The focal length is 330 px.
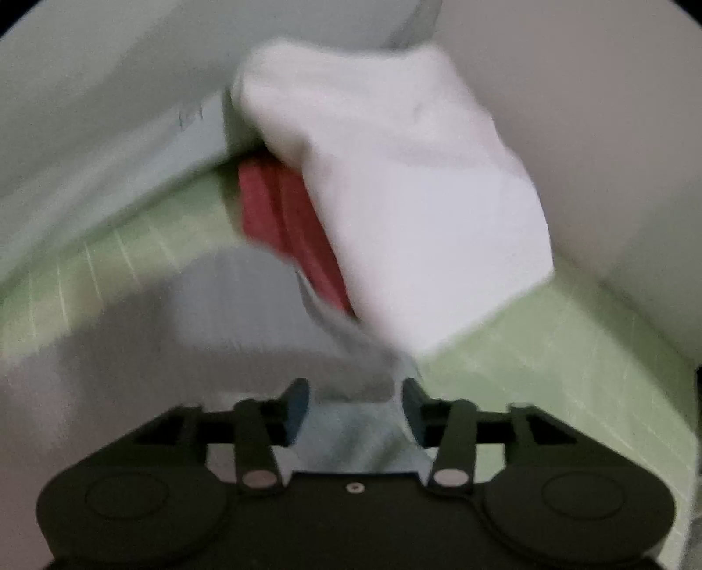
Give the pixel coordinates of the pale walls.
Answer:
(88, 110)

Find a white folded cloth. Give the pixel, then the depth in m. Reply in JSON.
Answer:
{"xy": [395, 184], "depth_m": 0.197}

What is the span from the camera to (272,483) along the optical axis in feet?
0.18

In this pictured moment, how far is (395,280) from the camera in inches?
7.47

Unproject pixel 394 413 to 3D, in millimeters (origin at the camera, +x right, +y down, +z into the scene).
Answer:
(19, 61, 175)

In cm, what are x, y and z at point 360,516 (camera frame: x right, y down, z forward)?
(0.0, 3.5, 4.6)

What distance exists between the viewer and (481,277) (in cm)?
21.4

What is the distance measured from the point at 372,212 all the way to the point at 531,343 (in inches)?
6.21

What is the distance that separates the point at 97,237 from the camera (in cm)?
23.8

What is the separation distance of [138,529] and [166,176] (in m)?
0.32

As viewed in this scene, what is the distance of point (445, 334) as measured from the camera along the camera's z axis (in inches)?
7.72

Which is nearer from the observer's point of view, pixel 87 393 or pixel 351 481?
pixel 351 481

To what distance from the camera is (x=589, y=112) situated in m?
0.23

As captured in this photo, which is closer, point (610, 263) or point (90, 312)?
point (90, 312)

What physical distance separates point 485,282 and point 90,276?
1.044 ft

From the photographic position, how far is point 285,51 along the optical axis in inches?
9.06

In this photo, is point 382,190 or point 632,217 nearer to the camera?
point 382,190

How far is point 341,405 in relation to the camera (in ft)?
0.57

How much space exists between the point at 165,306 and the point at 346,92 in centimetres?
23.8
